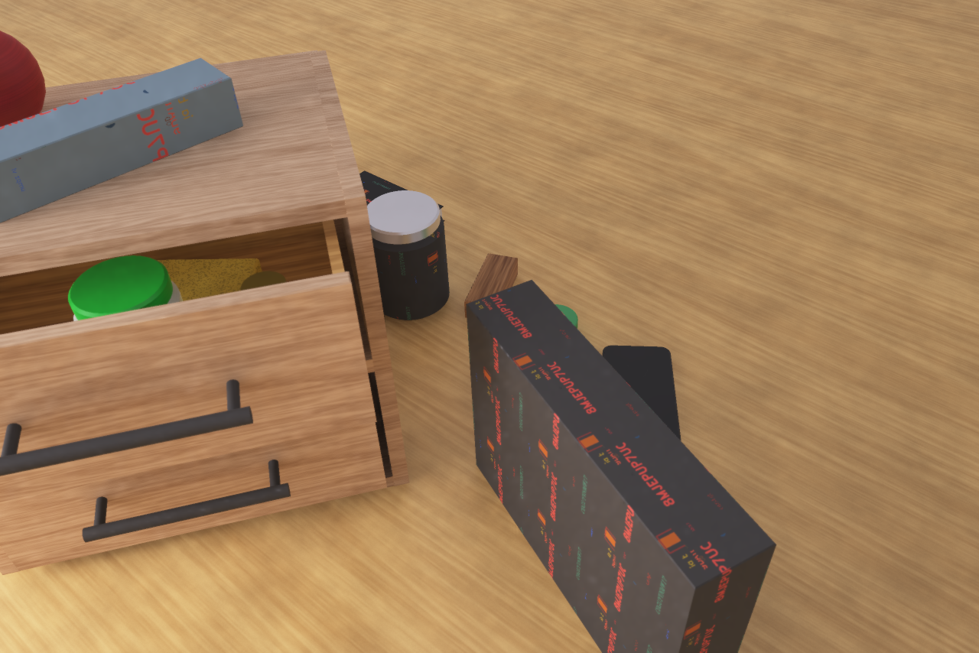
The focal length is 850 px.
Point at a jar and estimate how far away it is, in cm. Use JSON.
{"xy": [409, 254], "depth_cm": 84.4}
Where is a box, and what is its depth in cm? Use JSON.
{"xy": [606, 487], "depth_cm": 51.5}
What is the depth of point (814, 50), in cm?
136.2
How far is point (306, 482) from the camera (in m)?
0.699
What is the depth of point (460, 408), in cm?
81.6
